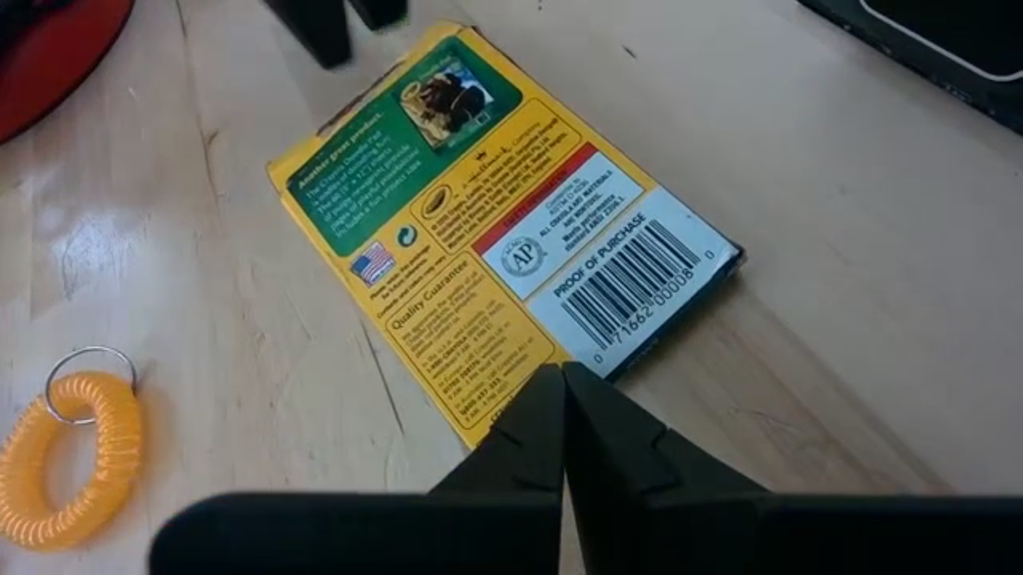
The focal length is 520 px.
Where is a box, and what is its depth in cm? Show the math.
Pixel: (520, 256)
Edges: (378, 324), (602, 137)
Apparent size = sqrt((602 - 378)**2 + (324 - 137)**2) = 292 px
Physical size ~ 6.9 cm
Depth = focal length * physical size / apparent size = 520 * 6.9 / 292 = 12.3 cm
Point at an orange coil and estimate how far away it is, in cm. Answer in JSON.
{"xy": [43, 527], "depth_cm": 13.6}
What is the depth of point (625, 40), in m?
0.148
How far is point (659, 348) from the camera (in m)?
0.110
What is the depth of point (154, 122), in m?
0.207
